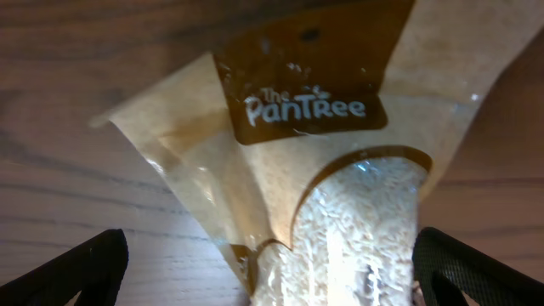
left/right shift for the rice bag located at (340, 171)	Right by 1 in.
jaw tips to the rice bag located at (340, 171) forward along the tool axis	1 in.
